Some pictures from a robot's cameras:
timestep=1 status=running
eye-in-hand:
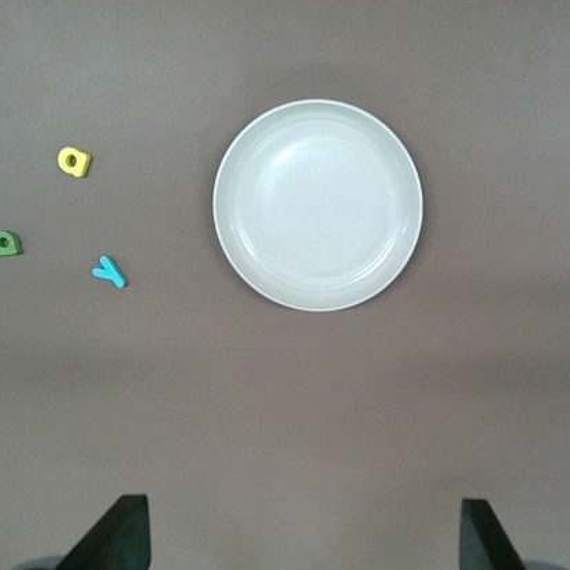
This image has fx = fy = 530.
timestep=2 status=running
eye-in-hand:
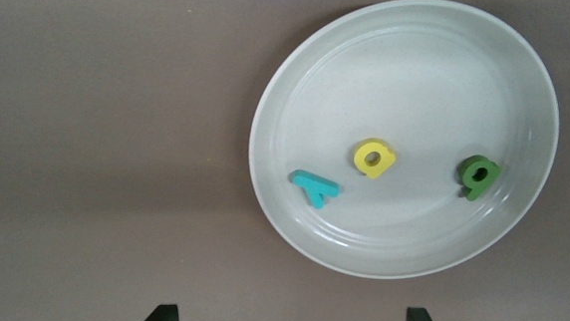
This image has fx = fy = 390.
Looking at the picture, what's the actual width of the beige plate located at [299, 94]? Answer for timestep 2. About 19.6 cm
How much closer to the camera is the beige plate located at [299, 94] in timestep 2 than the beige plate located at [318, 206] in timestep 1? 27.8 cm
